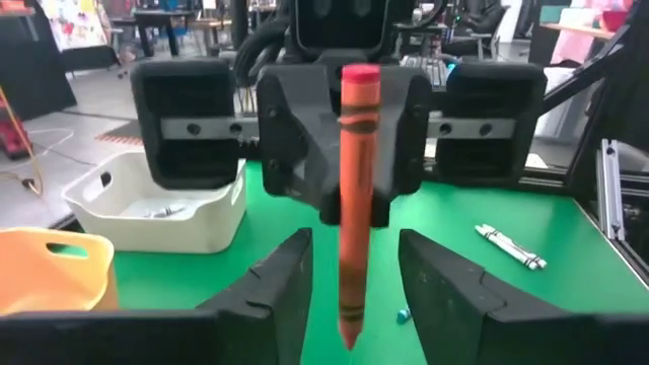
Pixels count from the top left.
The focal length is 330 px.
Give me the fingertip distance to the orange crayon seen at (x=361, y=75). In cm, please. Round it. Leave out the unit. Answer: 6
